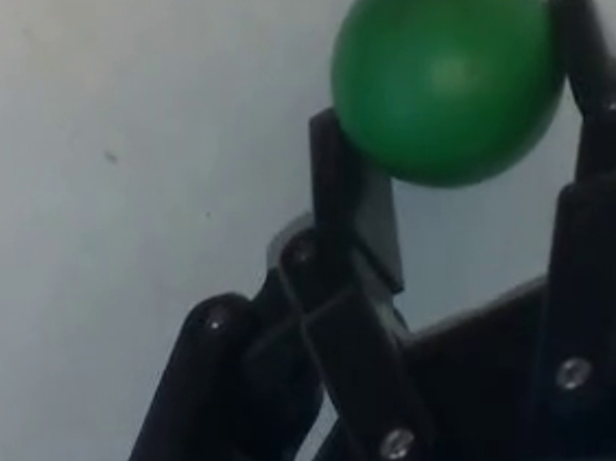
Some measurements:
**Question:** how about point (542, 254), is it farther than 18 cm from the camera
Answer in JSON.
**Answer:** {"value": true}

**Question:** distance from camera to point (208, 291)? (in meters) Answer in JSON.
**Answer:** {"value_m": 0.428}

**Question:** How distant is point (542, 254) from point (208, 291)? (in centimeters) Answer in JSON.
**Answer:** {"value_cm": 10.7}

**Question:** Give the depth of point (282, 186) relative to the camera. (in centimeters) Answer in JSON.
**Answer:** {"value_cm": 39.9}

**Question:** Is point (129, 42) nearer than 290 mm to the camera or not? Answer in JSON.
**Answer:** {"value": false}

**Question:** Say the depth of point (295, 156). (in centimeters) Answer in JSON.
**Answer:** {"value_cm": 39.2}

